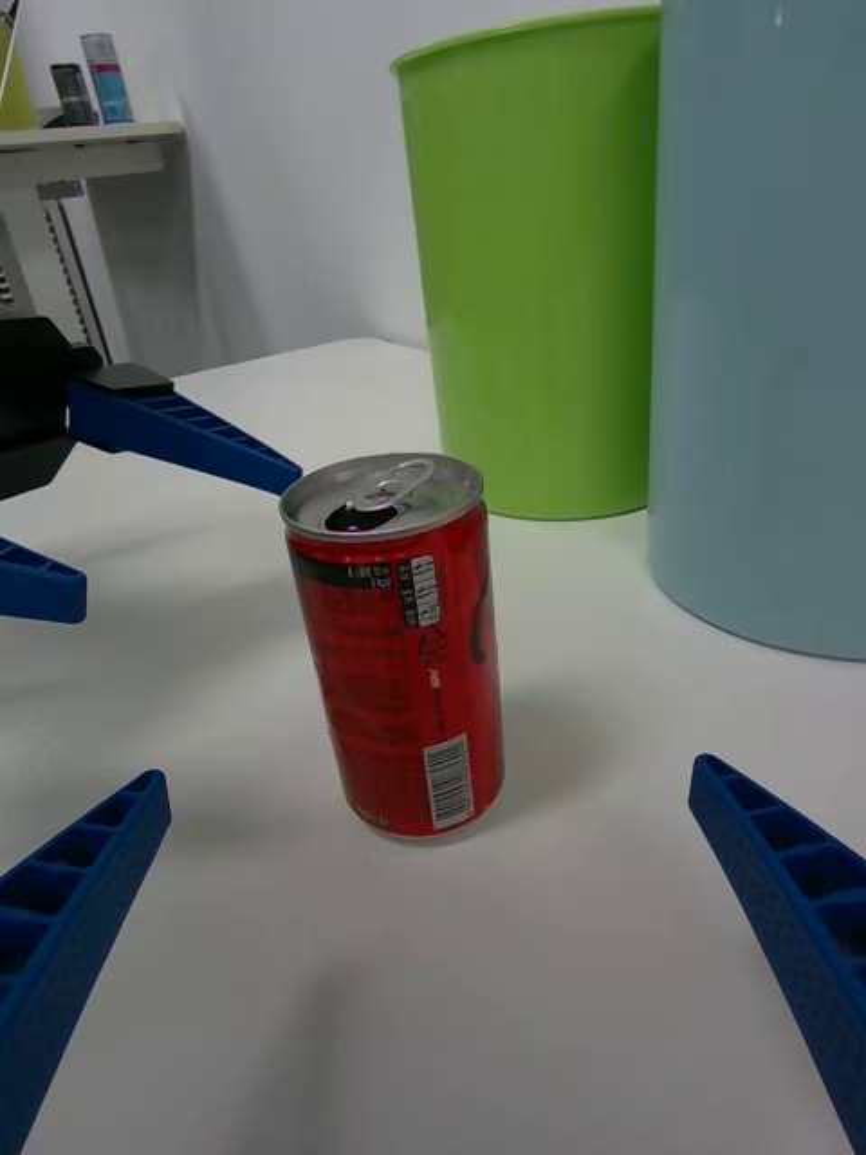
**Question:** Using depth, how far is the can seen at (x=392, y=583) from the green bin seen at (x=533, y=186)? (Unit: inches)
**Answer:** roughly 9.2 inches

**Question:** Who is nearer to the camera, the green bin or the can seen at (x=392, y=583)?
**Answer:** the can

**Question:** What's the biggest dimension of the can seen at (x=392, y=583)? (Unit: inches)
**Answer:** roughly 4.3 inches

